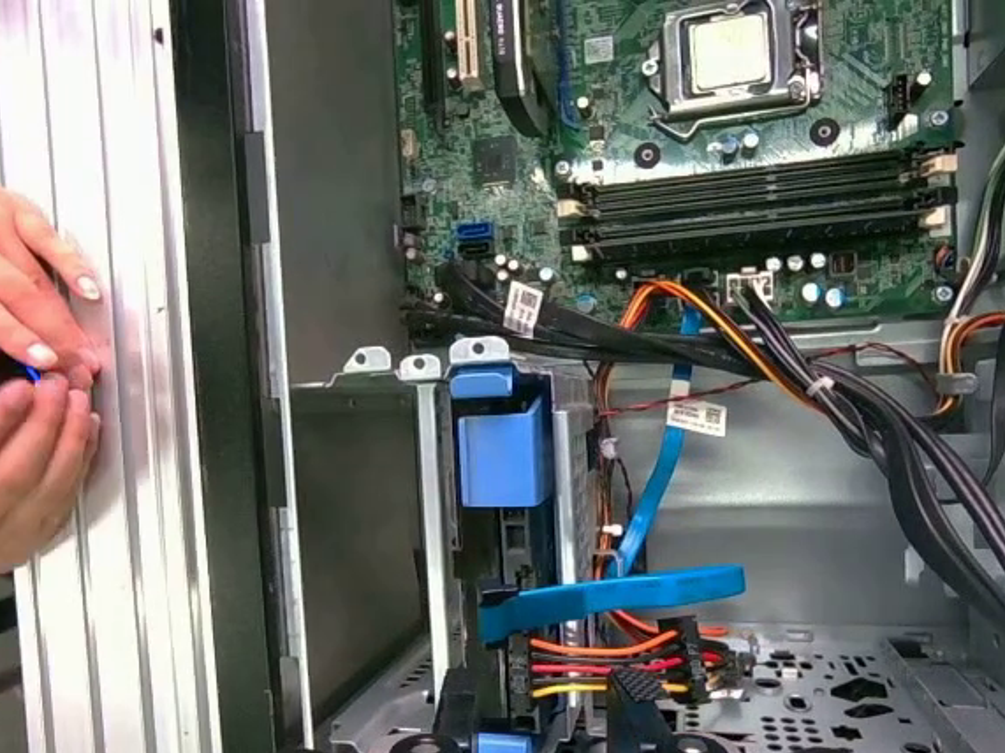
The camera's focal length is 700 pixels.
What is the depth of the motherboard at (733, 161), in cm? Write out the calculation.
Physical size: about 24.3 cm
Opposite edges: (402, 161), (954, 161)
Size in the image = 954 - 402 = 552 px
Distance = focal length * physical size / size in the image = 700 * 24.3 / 552 = 30.8 cm
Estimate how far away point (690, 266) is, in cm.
31.3
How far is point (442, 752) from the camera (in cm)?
10.6
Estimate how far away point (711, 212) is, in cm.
31.0
